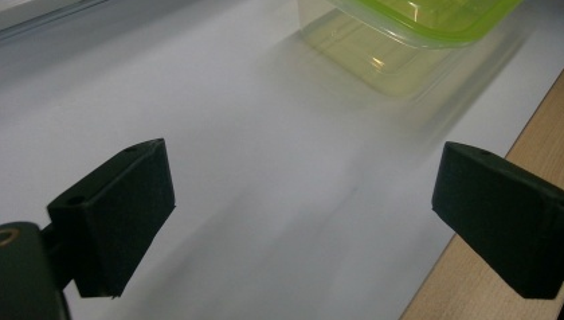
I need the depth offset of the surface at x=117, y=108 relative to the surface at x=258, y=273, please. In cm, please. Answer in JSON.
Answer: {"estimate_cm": 3.8}
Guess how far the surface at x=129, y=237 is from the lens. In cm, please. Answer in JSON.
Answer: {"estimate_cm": 7.6}
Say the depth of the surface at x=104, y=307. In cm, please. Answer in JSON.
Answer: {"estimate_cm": 10.6}
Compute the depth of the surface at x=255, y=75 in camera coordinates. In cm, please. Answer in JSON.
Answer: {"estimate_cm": 17.3}
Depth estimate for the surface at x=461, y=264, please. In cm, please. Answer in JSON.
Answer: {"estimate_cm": 12.5}
